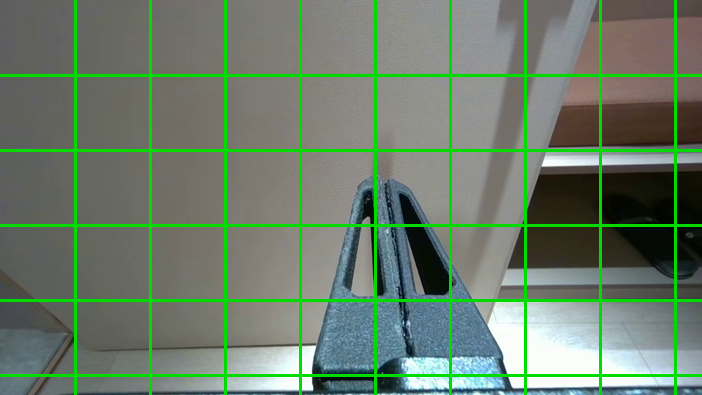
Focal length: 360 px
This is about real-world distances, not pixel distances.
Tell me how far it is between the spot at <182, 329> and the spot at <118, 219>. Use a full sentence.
The straight-line distance between the spot at <182, 329> and the spot at <118, 219> is 13.5 inches.
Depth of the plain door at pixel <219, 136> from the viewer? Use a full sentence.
From where the picture was taken, the plain door at pixel <219, 136> is about 18.9 inches away.
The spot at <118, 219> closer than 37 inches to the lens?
yes
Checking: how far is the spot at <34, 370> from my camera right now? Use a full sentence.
Along the camera's viewing axis, the spot at <34, 370> is 33.4 inches out.
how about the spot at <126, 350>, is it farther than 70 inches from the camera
no
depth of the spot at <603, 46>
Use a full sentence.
The spot at <603, 46> is at a depth of 30.1 inches.
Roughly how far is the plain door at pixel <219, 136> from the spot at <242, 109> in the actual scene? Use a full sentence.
Taking depth into account, the plain door at pixel <219, 136> and the spot at <242, 109> are 2.2 inches apart.
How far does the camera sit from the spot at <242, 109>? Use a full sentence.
Relative to the camera, the spot at <242, 109> sits at a depth of 17.8 inches.
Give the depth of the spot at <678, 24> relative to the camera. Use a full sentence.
Along the camera's viewing axis, the spot at <678, 24> is 33.3 inches out.
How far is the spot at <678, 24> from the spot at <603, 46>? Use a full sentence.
As the crow flies, the spot at <678, 24> to the spot at <603, 46> is 10.3 inches.
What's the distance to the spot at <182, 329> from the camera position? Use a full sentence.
The depth of the spot at <182, 329> is 31.6 inches.
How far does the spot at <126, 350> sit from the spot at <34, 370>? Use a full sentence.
distance from the spot at <34, 370> to the spot at <126, 350> is roughly 8.1 inches
